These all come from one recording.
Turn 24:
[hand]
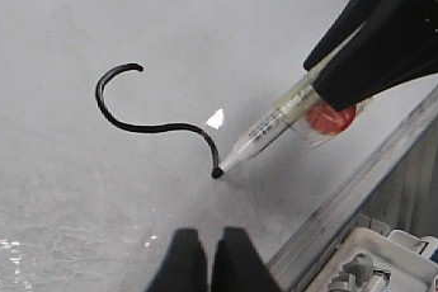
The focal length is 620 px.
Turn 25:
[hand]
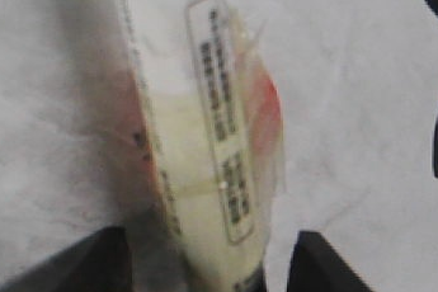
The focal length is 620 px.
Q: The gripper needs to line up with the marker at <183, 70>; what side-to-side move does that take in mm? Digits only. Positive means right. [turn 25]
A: -3
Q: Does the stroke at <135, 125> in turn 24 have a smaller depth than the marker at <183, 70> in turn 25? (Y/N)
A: N
